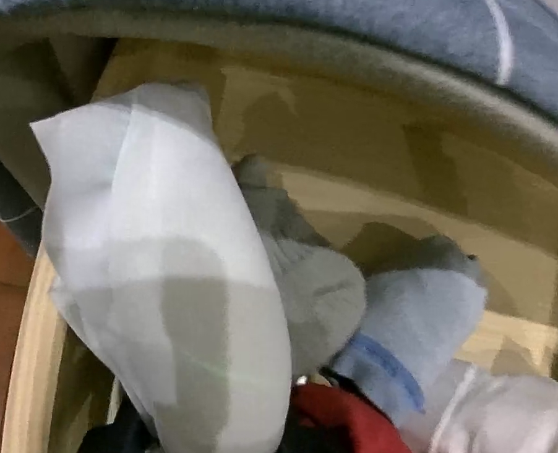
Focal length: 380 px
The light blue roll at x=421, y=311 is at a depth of 6 in.
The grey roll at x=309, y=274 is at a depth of 6 in.
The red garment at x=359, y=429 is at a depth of 5 in.
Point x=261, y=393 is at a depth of 3 in.
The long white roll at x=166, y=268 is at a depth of 3 in.
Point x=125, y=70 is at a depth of 5 in.
